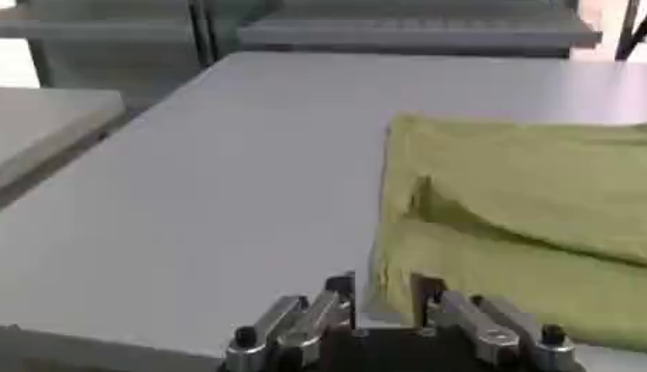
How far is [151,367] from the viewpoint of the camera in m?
0.28

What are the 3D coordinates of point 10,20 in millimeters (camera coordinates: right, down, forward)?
(-922, -491, 1423)

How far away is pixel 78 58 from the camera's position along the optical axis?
1717mm

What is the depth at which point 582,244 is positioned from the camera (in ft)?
1.02

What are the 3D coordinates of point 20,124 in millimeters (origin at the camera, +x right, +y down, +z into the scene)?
(-349, -71, 559)

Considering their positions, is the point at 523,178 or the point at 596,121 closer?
the point at 523,178

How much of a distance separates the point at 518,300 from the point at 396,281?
0.241ft

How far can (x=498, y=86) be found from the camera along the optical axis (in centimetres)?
58.6

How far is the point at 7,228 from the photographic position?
38.0cm

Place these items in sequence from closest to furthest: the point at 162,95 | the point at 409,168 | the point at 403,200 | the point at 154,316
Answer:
the point at 154,316 < the point at 403,200 < the point at 409,168 < the point at 162,95

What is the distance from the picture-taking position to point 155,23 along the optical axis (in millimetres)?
1309

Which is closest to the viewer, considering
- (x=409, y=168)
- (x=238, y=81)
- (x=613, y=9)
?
(x=409, y=168)

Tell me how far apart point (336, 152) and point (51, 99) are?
16.34 inches

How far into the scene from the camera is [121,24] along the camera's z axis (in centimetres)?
131.9

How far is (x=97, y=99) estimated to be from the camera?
61.6cm

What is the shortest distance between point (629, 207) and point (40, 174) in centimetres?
56.8

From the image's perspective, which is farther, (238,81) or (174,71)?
(174,71)

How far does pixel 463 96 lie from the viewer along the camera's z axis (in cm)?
56.5

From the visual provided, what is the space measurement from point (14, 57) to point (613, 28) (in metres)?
2.34

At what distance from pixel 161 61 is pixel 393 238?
5.002 feet

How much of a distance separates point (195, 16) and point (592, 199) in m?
1.00

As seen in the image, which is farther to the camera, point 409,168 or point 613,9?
point 613,9

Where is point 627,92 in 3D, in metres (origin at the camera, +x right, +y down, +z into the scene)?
(0.379, -0.116, 0.546)
